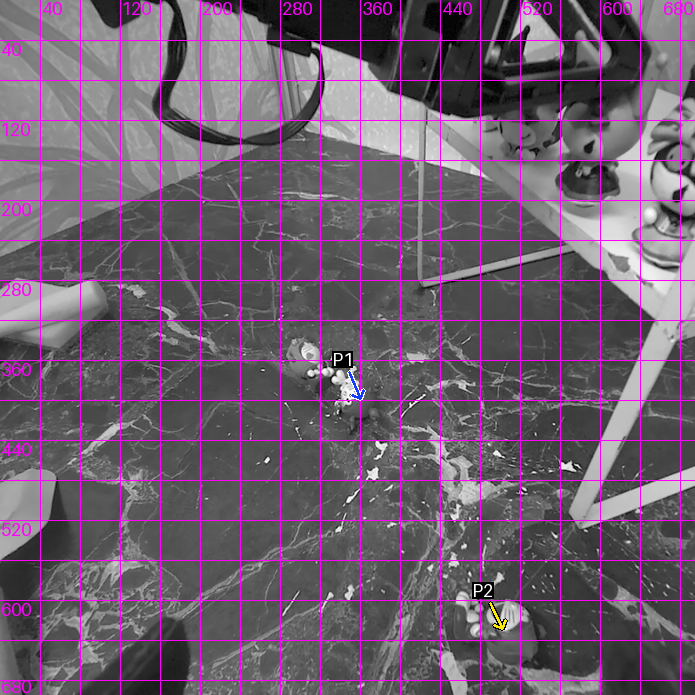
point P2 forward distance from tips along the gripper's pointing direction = 9 centimeters.
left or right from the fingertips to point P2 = Right.
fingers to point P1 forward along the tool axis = 24 centimeters.
